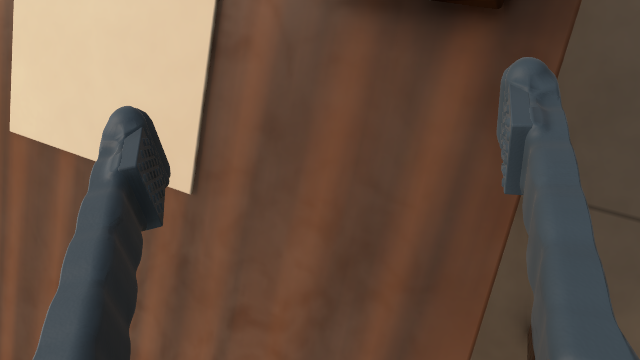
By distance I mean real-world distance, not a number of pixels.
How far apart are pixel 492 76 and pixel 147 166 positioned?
6.03 inches

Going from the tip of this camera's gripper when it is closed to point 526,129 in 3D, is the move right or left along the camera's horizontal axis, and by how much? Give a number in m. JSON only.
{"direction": "right", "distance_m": 0.056}

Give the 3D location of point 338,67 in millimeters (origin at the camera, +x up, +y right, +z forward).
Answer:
(58, 10, 241)

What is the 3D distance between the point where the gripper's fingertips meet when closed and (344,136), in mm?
71

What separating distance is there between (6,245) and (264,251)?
24.0 centimetres

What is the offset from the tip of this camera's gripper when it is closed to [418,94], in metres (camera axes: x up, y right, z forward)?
(0.019, 0.046, 0.051)

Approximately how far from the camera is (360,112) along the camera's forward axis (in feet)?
0.787

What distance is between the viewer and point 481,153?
21.9 centimetres

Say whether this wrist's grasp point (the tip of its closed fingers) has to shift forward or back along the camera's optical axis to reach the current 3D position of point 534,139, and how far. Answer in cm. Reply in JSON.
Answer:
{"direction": "back", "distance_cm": 4.6}

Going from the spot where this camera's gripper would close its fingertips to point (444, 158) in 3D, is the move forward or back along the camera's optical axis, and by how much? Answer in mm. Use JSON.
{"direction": "forward", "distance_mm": 51}

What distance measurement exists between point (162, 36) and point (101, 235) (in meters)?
0.193

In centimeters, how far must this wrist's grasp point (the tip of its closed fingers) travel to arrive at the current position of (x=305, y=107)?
7.9

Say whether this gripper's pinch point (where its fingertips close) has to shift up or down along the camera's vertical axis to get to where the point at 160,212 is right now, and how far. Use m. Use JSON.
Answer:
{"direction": "down", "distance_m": 0.033}

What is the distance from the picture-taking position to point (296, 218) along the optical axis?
0.264 metres

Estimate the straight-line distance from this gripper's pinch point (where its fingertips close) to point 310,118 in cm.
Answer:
7.7

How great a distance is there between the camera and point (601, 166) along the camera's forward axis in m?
0.844

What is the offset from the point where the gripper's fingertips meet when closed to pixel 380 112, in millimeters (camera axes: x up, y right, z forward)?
(12, 29, 60)

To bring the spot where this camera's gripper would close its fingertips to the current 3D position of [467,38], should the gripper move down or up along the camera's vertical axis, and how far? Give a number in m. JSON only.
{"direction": "up", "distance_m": 0.043}

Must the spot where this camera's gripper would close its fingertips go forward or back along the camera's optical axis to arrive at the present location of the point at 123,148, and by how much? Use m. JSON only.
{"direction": "back", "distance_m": 0.023}

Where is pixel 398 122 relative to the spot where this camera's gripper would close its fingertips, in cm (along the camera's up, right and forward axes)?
(0.6, 3.7, 5.7)
